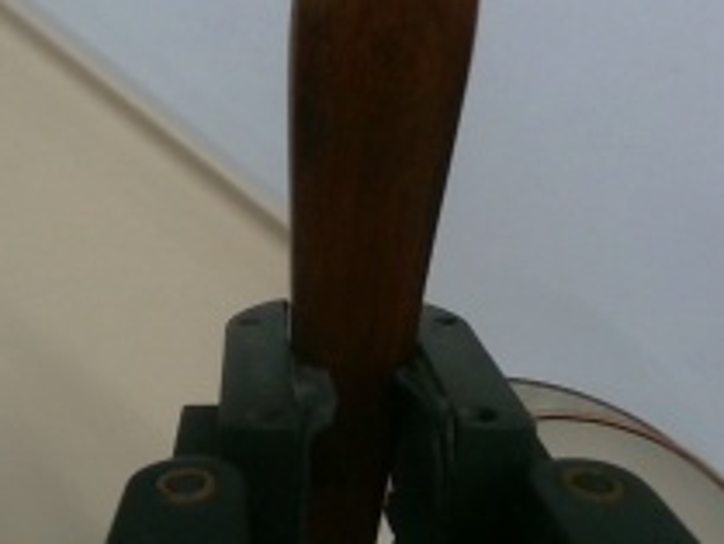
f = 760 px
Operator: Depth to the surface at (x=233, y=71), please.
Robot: About 29.9 cm.
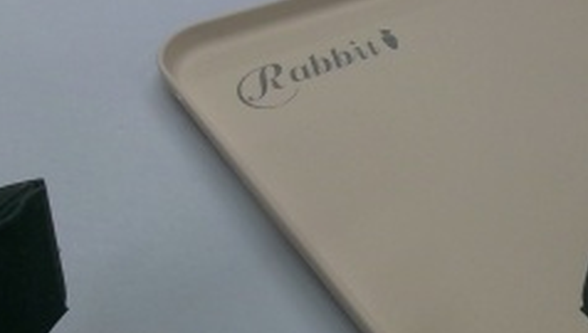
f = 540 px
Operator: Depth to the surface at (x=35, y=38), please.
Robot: About 29.2 cm.
